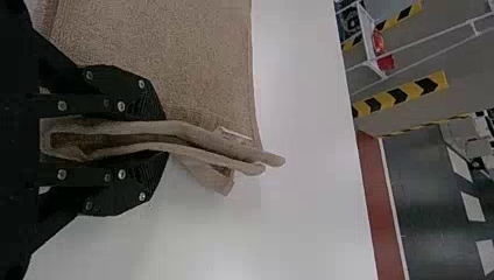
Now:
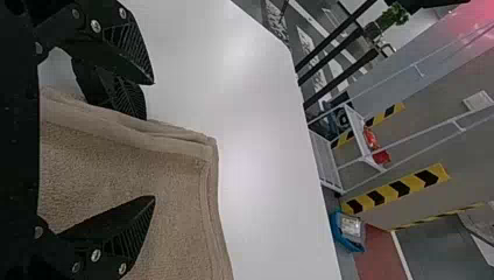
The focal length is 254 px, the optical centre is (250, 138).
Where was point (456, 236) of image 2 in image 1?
[433, 146]
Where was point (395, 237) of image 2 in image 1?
[381, 143]
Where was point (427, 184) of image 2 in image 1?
[424, 92]
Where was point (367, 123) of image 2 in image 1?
[378, 26]
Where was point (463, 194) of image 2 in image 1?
[455, 103]
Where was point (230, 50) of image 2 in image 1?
out of view
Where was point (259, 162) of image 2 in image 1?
[289, 19]
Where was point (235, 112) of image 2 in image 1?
out of view
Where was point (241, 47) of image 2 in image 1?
out of view
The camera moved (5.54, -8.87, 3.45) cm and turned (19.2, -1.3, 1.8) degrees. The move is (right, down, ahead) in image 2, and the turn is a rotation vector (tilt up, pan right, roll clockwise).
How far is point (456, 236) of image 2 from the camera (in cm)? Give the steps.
Same point in image 1: (433, 146)
Lens distortion: small
Corrected for the turn = (433, 146) rotated by (-19.2, 1.3, -1.8) degrees = (456, 230)
Parallax in y = 230 - 236 = -6 px, too small to triangulate
Depth by eye ≈ 416.6 cm
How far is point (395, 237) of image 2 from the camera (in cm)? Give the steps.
Same point in image 1: (381, 143)
Lens distortion: small
Corrected for the turn = (381, 143) rotated by (-19.2, 1.3, -1.8) degrees = (399, 228)
Parallax in y = 228 - 237 = -9 px, too small to triangulate
Depth by eye ≈ 260.2 cm
